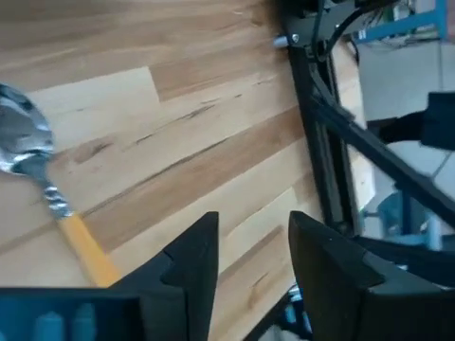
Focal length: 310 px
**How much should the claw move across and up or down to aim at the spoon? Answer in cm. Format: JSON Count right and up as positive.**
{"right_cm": -15.2, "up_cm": 1.9}

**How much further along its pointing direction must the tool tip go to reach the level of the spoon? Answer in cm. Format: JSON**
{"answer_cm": 9.5}

